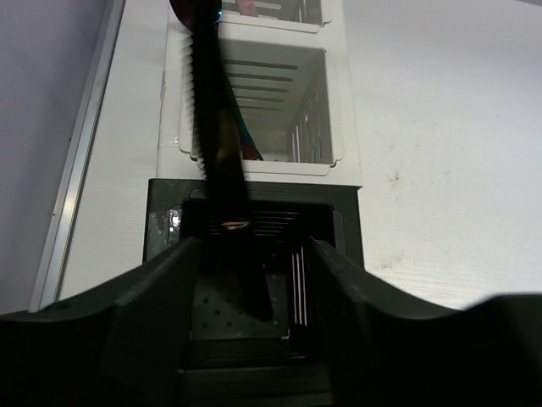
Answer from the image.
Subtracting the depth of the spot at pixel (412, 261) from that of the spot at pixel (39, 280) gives -1.7 inches.
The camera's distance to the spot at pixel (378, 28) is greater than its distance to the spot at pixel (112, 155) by 3.8 inches.
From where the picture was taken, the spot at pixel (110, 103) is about 11.9 inches away.
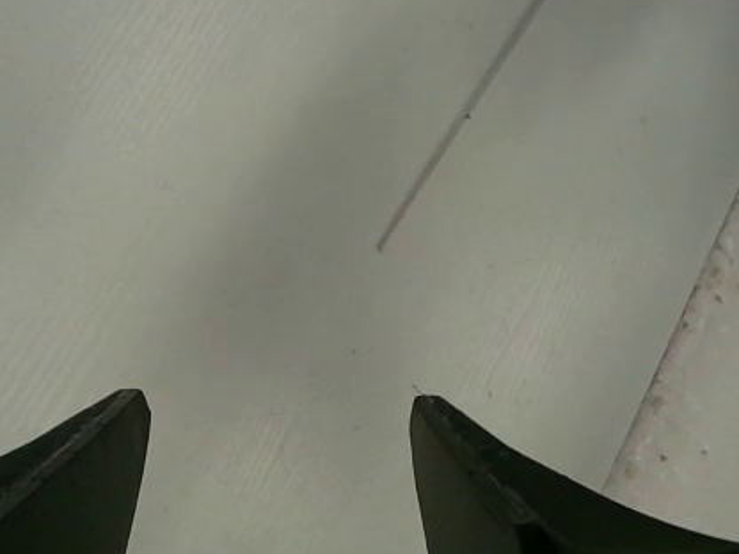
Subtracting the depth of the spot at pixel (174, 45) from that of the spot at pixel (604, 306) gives 4.7 inches.
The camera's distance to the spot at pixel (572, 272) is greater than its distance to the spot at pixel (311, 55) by 3.0 inches.
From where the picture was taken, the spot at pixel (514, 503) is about 3.4 inches away.
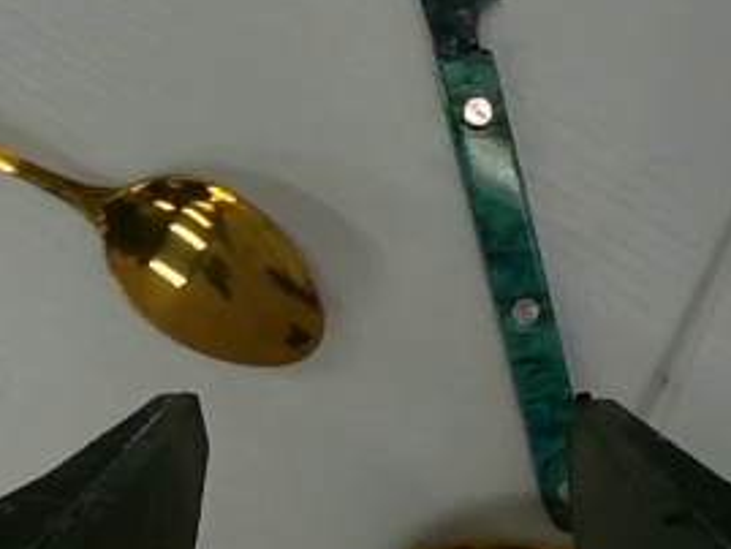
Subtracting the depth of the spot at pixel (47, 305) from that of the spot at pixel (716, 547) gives -5.9 inches.
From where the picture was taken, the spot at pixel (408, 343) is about 9.7 inches away.
